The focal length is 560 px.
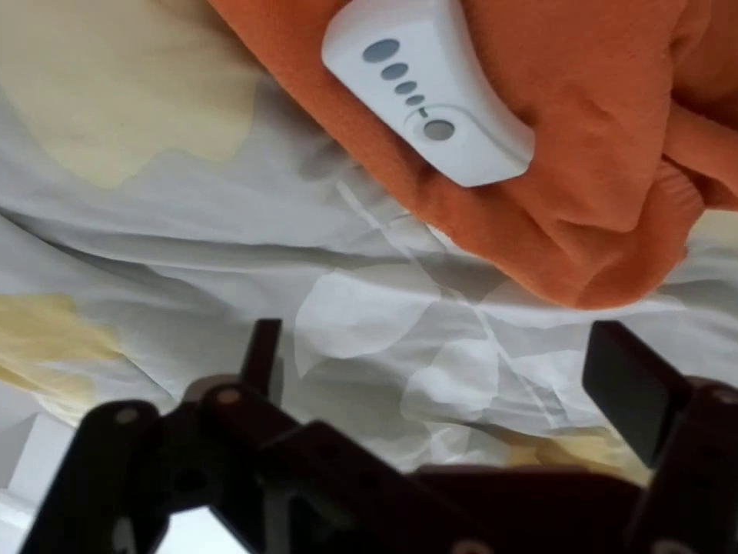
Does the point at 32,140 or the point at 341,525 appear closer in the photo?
the point at 341,525

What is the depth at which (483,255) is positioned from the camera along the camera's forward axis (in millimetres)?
352

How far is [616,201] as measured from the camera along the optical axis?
34.2cm

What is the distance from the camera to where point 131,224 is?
0.355 m

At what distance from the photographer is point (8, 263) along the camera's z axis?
0.359m

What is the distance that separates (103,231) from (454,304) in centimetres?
26.6

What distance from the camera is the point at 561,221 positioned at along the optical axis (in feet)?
1.150

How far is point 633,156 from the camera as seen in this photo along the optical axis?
12.44 inches

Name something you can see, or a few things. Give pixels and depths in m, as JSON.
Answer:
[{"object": "white remote control", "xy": [446, 108], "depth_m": 0.258}, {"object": "orange towel", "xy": [584, 155], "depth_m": 0.316}]

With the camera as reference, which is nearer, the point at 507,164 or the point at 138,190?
the point at 507,164

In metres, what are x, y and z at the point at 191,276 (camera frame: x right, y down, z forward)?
(-0.129, 0.000, 0.401)

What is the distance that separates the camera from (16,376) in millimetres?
412

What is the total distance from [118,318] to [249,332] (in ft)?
0.336

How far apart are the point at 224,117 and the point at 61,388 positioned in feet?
0.829

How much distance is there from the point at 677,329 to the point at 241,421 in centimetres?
51.3

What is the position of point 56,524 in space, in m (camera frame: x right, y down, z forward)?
(-0.045, 0.036, 0.078)

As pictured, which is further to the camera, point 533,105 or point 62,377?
point 62,377

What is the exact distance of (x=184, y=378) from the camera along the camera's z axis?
414 millimetres
